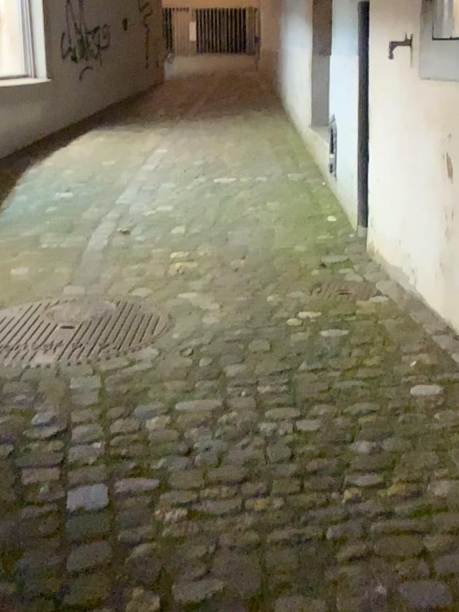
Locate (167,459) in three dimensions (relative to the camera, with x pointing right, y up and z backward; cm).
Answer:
(-15, -38, -246)

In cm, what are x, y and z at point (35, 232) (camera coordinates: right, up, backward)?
(-89, 34, -447)

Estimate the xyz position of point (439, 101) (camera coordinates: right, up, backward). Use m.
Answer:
(0.71, 0.69, -3.18)

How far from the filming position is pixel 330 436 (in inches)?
100

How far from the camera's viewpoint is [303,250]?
4.12 m

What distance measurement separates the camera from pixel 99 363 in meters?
3.04

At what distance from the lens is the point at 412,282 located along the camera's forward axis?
3.61 meters

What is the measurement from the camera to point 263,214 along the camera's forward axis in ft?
15.3

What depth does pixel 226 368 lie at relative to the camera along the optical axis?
2986mm

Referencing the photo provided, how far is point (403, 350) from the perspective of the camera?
307 cm

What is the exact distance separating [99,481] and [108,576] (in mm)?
377

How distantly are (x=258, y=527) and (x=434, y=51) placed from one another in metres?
1.76

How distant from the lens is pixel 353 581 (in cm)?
196

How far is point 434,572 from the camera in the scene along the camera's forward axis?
1.97 m
